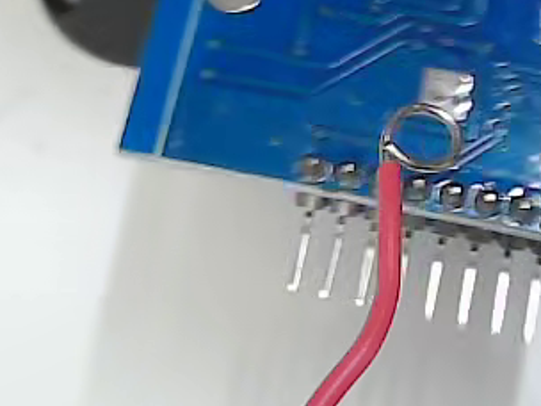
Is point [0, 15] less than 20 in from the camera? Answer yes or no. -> Yes.
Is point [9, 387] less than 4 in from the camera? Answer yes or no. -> No.
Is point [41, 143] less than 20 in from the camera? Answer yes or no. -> Yes.
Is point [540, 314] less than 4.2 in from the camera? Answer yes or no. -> No.
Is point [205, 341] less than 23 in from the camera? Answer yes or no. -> Yes.
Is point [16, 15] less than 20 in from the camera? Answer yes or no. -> Yes.
